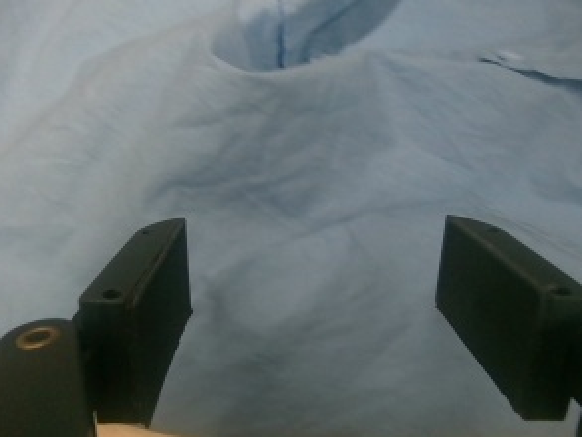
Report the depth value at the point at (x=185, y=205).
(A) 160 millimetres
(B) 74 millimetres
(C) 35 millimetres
A

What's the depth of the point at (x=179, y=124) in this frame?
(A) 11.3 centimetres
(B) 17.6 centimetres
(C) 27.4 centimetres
B

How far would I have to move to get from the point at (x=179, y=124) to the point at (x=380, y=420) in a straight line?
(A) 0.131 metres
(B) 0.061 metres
A

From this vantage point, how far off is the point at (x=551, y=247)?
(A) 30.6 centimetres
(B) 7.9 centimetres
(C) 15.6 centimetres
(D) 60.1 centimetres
C

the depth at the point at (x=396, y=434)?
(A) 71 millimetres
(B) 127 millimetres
B

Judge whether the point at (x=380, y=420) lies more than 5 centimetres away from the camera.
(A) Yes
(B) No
A

